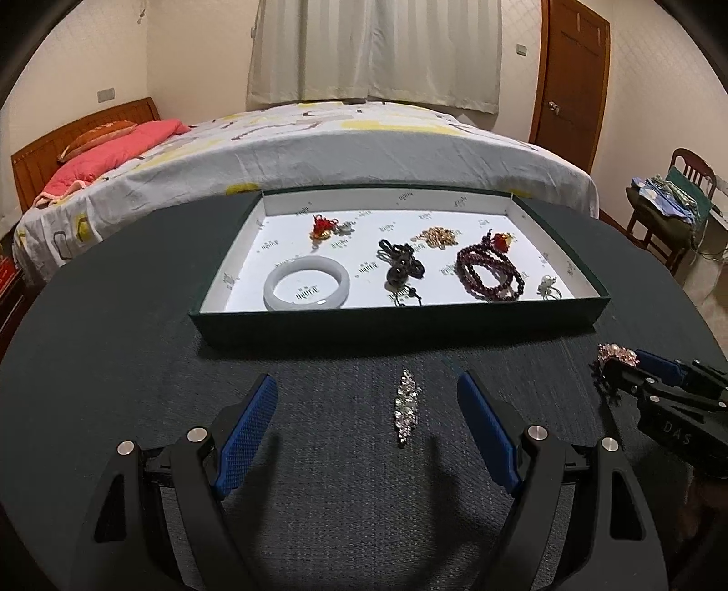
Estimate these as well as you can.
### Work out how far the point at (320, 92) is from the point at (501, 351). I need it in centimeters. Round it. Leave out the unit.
182

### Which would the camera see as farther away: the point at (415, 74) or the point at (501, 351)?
point at (415, 74)

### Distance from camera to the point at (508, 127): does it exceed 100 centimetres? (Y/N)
Y

